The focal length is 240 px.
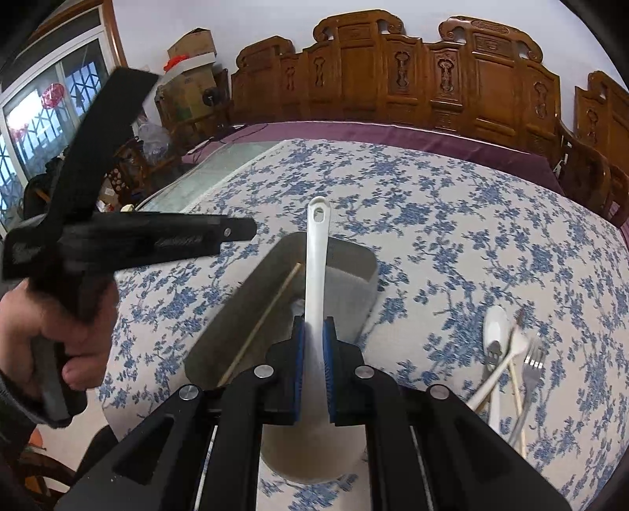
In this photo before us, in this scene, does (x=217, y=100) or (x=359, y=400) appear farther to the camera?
(x=217, y=100)

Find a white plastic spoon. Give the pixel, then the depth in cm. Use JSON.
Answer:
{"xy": [317, 252], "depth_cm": 14.1}

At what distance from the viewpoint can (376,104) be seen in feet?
3.329

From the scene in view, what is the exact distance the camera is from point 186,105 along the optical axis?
4.263 ft

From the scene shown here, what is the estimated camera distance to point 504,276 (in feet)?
0.806

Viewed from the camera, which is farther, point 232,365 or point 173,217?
point 232,365

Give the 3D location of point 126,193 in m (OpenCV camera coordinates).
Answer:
(-0.908, -0.348, 0.885)

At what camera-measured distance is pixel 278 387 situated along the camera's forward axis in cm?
7.5

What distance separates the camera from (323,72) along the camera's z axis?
105.6cm

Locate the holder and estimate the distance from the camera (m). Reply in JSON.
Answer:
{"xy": [354, 271], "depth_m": 0.289}

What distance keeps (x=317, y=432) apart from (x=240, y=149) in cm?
85.8

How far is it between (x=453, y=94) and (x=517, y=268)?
1.011 m

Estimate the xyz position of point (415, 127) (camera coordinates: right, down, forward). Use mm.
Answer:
(499, -672, 963)

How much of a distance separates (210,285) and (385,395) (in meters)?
0.319

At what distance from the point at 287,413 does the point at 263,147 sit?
788 mm

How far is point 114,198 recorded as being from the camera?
0.860 meters

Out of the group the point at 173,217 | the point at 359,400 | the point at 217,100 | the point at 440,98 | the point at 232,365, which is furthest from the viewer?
the point at 217,100

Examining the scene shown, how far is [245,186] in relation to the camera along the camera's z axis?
1.738ft

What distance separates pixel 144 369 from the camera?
0.251 meters

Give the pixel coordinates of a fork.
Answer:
[534,366]

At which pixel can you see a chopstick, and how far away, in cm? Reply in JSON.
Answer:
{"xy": [256, 326], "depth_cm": 27.0}
